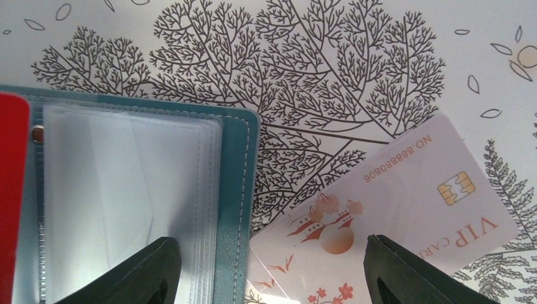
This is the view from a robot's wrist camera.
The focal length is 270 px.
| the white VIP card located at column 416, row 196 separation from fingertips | 56 mm |
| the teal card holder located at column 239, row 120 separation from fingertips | 47 mm |
